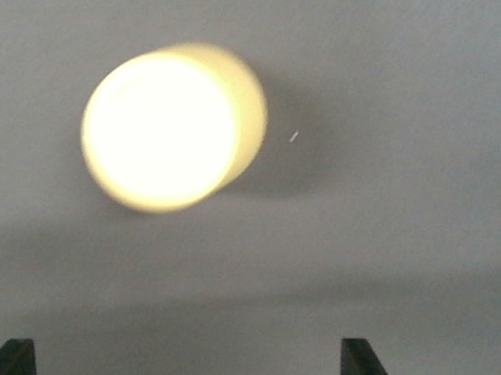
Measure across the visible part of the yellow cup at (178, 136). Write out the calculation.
True span ~ 5.6 cm
Endpoints: (139, 56), (208, 195)
Span in the image = sqrt((208 - 139)**2 + (195 - 56)**2) = 155 px
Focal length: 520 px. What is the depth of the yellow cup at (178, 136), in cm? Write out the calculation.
Depth = focal length * true span / span in the image = 520 * 5.6 / 155 = 18.8 cm
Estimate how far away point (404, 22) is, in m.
0.254
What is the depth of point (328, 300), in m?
0.281
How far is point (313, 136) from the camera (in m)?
0.267
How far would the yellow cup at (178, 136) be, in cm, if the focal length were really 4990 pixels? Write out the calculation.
Depth = focal length * true span / span in the image = 4990 * 5.6 / 155 = 180.3 cm
